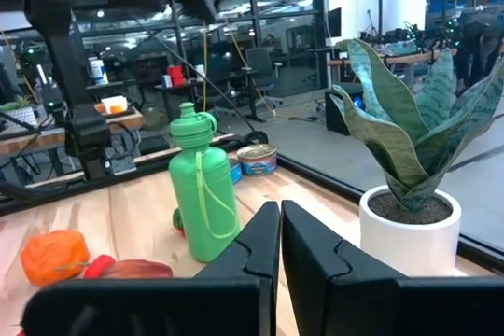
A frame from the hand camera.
- move needed by the fingertips to reach the orange pepper at (55, 255), gripper frame
1) 25.6 cm left, 17.6 cm up and 21.0 cm forward
2) 25.6 cm right, 17.6 cm up and 21.0 cm forward
3) 25.6 cm left, 17.6 cm down and 21.0 cm forward
4) 25.6 cm right, 17.6 cm down and 21.0 cm forward
- 3)
- Give the horizontal offset in the image from the fingertips to the bottle.
1) 7.5 cm left
2) 7.5 cm right
- 1)
- is the potted plant at (416, 130) more right than the gripper fingers
1) No
2) Yes
- 2)
- Depth of the potted plant at (416, 130) from the viewer?
1) 268.6 cm
2) 123.3 cm
3) 26.0 cm
4) 56.6 cm
- 3)
- How much approach distance remains between the fingertips and the bottle?
1) 36.2 cm
2) 13.2 cm
3) 21.9 cm
- 3)
